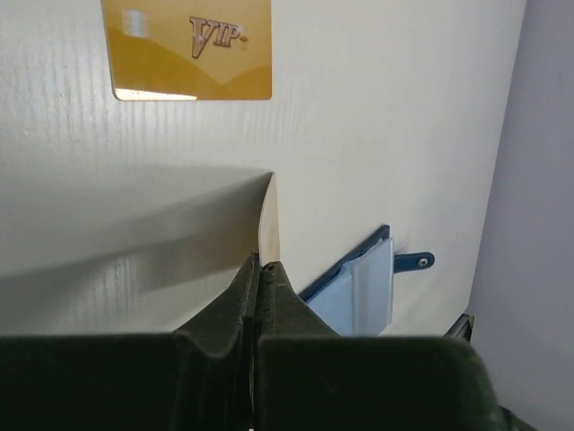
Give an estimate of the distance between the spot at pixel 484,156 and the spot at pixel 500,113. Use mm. 104 millimetres
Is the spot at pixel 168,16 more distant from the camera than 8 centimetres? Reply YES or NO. YES
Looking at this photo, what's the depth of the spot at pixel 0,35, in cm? 10.6 centimetres
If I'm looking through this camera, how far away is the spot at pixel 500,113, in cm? 66.8 centimetres
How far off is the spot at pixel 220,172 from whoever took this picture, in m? 0.179 metres
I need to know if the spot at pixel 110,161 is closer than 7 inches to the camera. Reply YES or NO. YES
